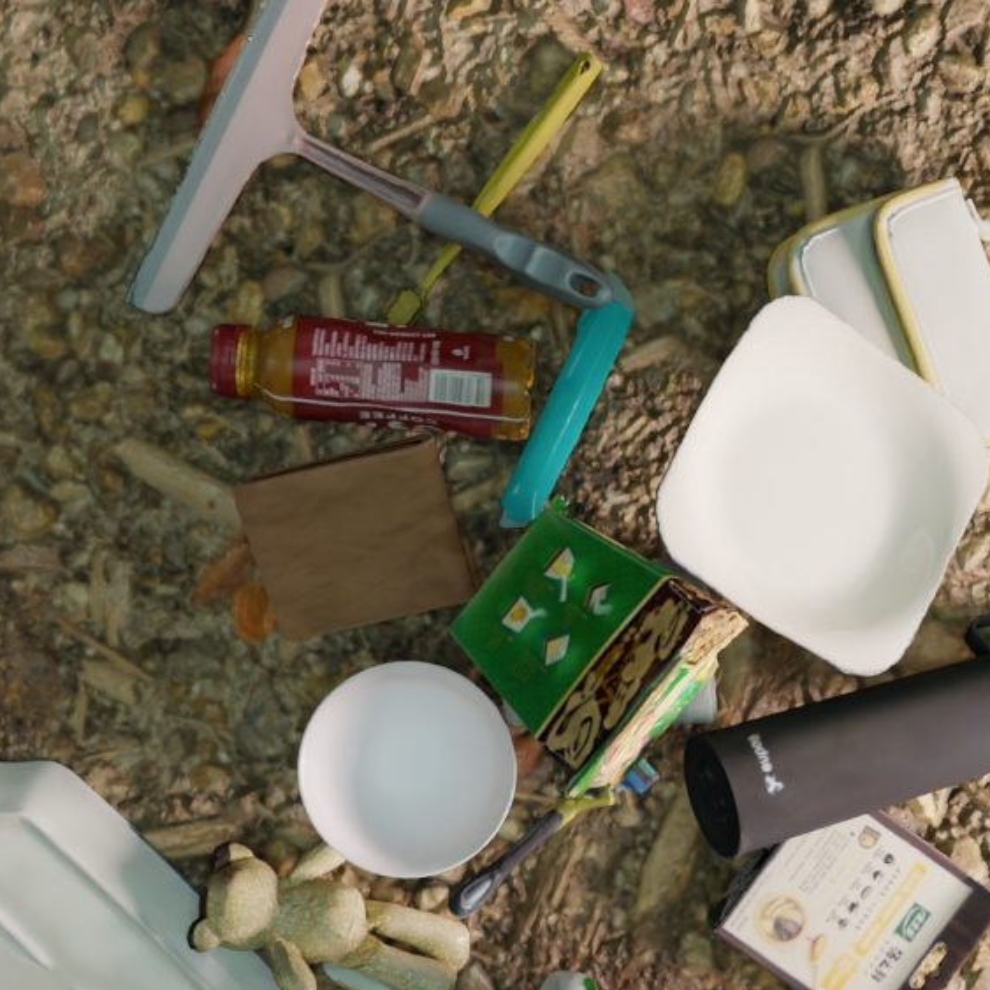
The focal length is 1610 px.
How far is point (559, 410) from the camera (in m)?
0.912
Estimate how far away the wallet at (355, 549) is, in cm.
89.9
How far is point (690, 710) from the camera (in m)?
0.847
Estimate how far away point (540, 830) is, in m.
0.920
